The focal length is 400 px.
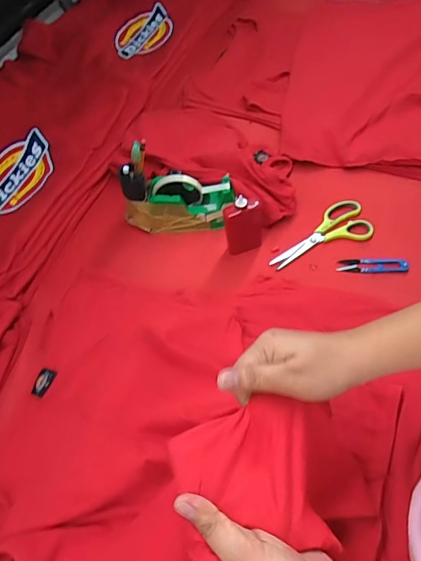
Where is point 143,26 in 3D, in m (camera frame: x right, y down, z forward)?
(-0.173, -0.655, 1.043)

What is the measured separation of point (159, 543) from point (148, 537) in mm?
16

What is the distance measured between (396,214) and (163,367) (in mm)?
466

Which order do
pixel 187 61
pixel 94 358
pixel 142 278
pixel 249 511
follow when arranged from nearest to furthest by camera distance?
pixel 249 511
pixel 94 358
pixel 142 278
pixel 187 61

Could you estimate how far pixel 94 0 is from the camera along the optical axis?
1093 millimetres

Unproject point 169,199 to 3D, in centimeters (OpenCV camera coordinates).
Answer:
(-6.7, -13.4, 66.4)

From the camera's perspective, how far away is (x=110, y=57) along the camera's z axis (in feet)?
3.14

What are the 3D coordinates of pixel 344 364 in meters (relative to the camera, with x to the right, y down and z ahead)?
(0.115, 0.072, 0.345)

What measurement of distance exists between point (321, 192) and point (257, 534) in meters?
0.56

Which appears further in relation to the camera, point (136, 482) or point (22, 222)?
point (22, 222)

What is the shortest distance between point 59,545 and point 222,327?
0.32m

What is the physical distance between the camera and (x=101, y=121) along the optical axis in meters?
0.80

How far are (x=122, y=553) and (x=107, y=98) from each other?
2.573ft

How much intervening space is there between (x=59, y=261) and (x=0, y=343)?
6.35 inches

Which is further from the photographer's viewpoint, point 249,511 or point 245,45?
point 245,45

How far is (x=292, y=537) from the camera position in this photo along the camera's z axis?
0.994 ft

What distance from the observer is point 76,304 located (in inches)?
24.91

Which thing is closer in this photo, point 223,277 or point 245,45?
point 223,277

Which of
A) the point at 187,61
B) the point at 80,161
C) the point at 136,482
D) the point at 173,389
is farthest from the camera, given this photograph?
the point at 187,61

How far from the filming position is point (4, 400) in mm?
573

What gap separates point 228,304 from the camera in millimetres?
601

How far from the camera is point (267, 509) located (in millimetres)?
310

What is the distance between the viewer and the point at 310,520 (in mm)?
323
